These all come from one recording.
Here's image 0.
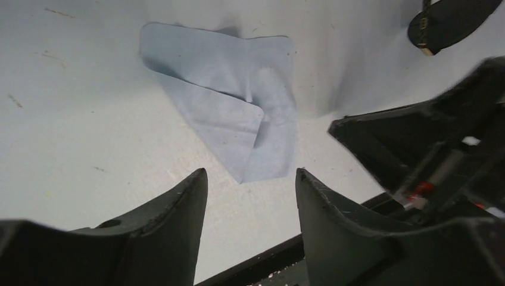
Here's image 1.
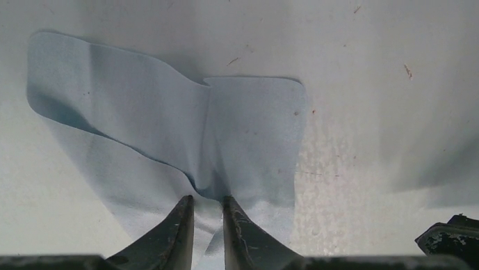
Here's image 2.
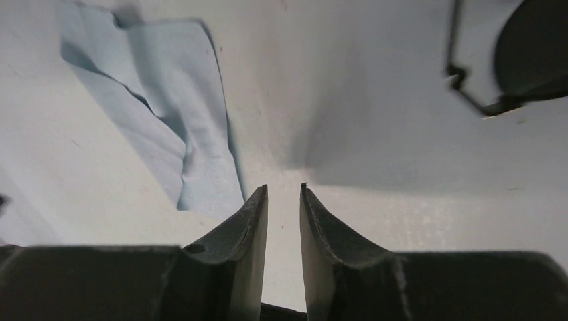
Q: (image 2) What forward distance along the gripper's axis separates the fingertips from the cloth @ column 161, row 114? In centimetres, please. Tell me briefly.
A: About 5.5 cm.
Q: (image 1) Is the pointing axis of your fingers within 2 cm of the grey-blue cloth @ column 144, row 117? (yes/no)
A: No.
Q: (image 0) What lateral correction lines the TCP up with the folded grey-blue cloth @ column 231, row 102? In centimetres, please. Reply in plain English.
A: 1.7 cm left to line up with the folded grey-blue cloth @ column 231, row 102.
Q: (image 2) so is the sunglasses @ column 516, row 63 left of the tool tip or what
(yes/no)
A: No.
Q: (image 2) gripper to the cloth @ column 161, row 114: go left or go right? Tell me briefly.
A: Left, that's it.
